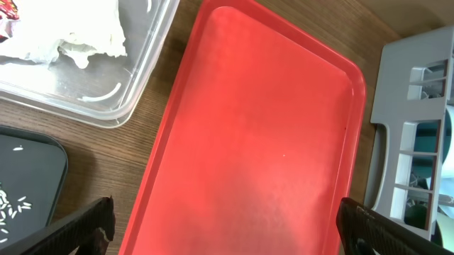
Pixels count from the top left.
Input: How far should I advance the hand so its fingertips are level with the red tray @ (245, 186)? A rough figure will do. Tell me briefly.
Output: 16 cm more.
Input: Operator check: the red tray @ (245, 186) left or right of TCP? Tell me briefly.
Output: Should be right.
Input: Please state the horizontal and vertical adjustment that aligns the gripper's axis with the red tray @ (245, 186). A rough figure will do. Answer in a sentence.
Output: Go 2 cm right and 13 cm down.
